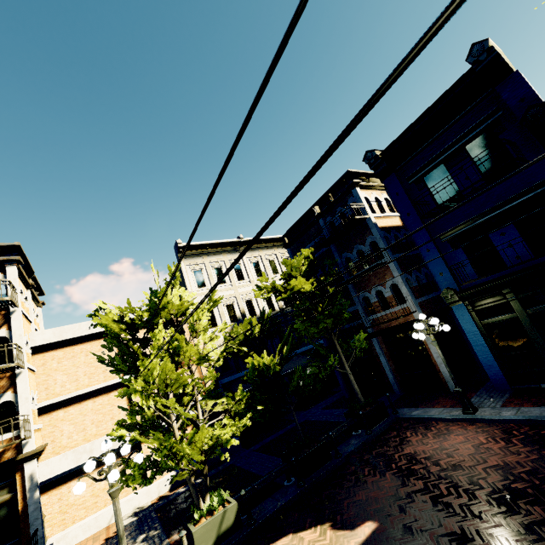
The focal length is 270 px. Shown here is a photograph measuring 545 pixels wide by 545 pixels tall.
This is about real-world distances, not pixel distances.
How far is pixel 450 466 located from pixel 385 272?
873cm

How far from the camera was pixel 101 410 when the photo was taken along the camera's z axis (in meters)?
13.4

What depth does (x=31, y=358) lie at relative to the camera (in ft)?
42.5

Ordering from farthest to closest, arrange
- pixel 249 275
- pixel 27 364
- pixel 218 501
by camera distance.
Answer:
pixel 249 275 > pixel 27 364 > pixel 218 501

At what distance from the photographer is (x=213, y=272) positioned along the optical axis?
67.4 feet

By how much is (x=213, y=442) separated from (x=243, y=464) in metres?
5.89

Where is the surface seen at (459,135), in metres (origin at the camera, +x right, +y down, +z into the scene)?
(7.19, -5.26, 10.48)

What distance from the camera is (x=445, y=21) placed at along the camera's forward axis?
0.68 meters

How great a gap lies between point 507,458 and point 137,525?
12697 mm

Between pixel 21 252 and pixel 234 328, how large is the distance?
35.6 ft

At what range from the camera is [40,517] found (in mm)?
9414

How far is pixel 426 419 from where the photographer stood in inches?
416

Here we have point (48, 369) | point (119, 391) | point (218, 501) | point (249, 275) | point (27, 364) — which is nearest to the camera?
point (119, 391)

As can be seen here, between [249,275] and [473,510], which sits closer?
[473,510]

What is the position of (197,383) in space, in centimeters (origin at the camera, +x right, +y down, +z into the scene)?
(-254, 375, 919)

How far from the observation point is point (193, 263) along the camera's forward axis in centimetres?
1991

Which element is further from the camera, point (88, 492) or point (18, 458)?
point (88, 492)

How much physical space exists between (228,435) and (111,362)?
450cm

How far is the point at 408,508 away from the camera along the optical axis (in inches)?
255

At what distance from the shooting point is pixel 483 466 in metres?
6.96

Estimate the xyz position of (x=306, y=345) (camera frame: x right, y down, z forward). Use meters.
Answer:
(2.77, 5.86, 21.92)

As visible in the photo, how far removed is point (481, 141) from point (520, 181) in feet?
6.86

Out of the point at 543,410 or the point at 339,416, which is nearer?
the point at 543,410
